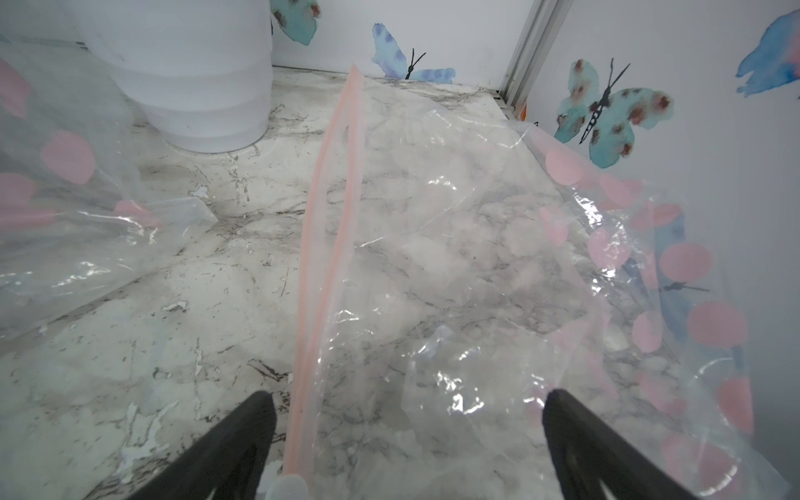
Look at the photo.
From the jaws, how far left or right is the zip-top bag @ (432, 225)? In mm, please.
right: 25
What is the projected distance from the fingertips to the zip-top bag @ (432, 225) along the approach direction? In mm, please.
163
